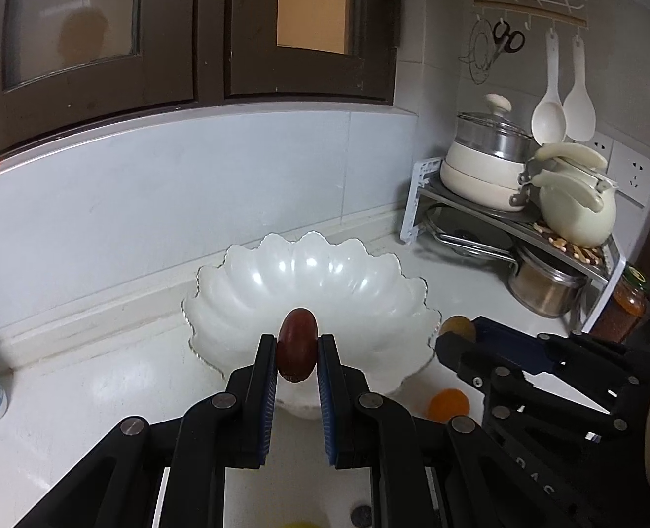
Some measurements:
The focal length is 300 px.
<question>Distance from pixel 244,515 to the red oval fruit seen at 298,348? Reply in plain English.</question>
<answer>Going straight from the red oval fruit seen at 298,348 to pixel 244,515 covers 19.9 cm.</answer>
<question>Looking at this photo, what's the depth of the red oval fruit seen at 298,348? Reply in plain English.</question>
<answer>The distance between the lens and the red oval fruit seen at 298,348 is 11.4 cm.</answer>
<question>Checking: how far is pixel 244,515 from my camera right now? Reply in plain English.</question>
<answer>The range from the camera to pixel 244,515 is 18.3 cm.</answer>
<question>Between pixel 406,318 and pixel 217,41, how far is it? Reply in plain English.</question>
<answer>The segment joining pixel 217,41 and pixel 406,318 has a length of 44.0 cm.</answer>
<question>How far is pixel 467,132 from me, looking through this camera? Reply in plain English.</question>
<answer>Along the camera's viewing axis, pixel 467,132 is 43.4 cm out.</answer>
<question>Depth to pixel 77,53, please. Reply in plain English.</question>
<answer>From where the picture was taken, pixel 77,53 is about 20.5 cm away.</answer>
